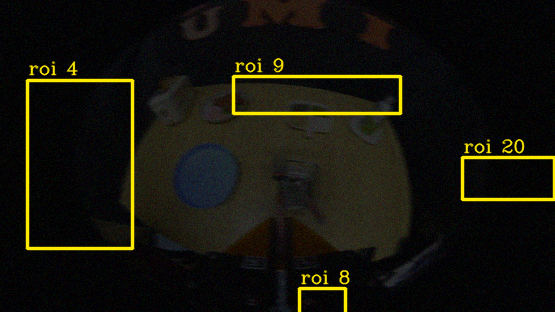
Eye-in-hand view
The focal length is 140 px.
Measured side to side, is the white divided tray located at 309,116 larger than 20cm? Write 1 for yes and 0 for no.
0
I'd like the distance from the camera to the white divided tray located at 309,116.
44.6cm
